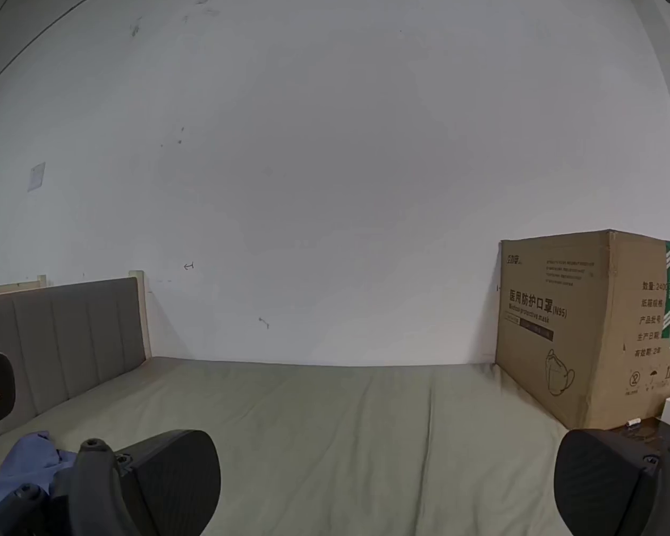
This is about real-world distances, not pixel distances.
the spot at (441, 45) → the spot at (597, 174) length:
91.5 centimetres
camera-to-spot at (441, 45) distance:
104.2 centimetres
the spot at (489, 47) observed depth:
101.2 centimetres
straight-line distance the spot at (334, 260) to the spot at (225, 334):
53.9 centimetres
